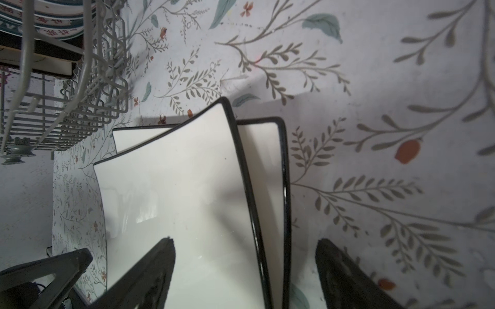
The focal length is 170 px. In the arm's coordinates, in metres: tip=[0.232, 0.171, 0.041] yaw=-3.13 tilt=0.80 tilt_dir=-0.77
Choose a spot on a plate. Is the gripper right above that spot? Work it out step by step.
Plate: at (176, 189)
Going straight down, the gripper lands at: (253, 242)
Gap right in the picture ~ -0.072 m
Gap up in the picture ~ 0.024 m
Picture right, in the arm's axes = (cos(yaw), sin(yaw)) = (cos(-3.13), sin(-3.13)) = (-1.000, -0.012)
Picture up, in the arm's axes = (-sin(yaw), cos(yaw)) = (0.012, -1.000)
Move = gap right * picture right + gap up * picture up = -0.072 * (-1.000, -0.012) + 0.024 * (0.012, -1.000) = (0.072, -0.023) m
Target = tip + move = (0.232, 0.171) + (0.072, -0.023) = (0.304, 0.148) m
Distance to move = sqrt(0.072**2 + (-0.023)**2) = 0.076 m
Lined up (within 0.02 m)? 0.076 >= 0.02, so no
